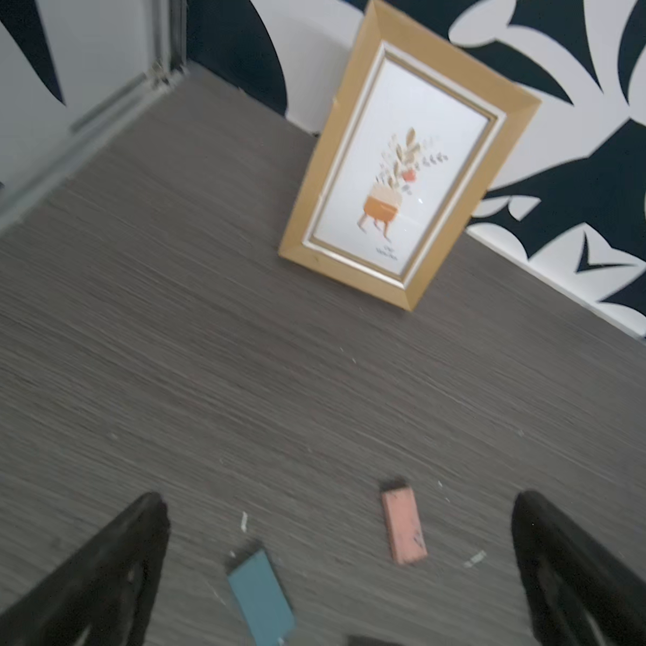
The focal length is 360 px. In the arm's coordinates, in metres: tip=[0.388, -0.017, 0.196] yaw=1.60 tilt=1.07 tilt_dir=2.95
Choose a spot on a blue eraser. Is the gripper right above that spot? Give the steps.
Blue eraser: pixel (253, 580)
Where the gripper would land: (231, 537)
Offset right in the picture ≈ 0.016 m
Offset up in the picture ≈ -0.021 m
Picture right, in the arm's axes = (cos(yaw), sin(yaw)) = (cos(1.60), sin(1.60)) = (-0.029, 1.000)
Picture up, in the arm's axes = (-sin(yaw), cos(yaw)) = (-1.000, -0.029)
Move = offset right * picture right + offset up * picture up = 0.016 * (-0.029, 1.000) + (-0.021) * (-1.000, -0.029) = (0.021, 0.017) m
Goal = tip + move = (0.388, -0.017) + (0.021, 0.017) = (0.409, 0.000) m
Length of the move = sqrt(0.021^2 + 0.017^2) = 0.027 m
Lined up (within 0.02 m)? 0.027 >= 0.02, so no
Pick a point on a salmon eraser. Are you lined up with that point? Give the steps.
Salmon eraser: pixel (397, 499)
Where the gripper would land: (231, 537)
Offset right in the picture ≈ 0.123 m
Offset up in the picture ≈ 0.024 m
Picture right, in the arm's axes = (cos(yaw), sin(yaw)) = (cos(1.60), sin(1.60)) = (-0.029, 1.000)
Picture up, in the arm's axes = (-sin(yaw), cos(yaw)) = (-1.000, -0.029)
Move = offset right * picture right + offset up * picture up = 0.123 * (-0.029, 1.000) + 0.024 * (-1.000, -0.029) = (-0.028, 0.122) m
Goal = tip + move = (0.388, -0.017) + (-0.028, 0.122) = (0.360, 0.105) m
Length of the move = sqrt((-0.028)^2 + 0.122^2) = 0.125 m
Lined up (within 0.02 m)? 0.125 >= 0.02, so no
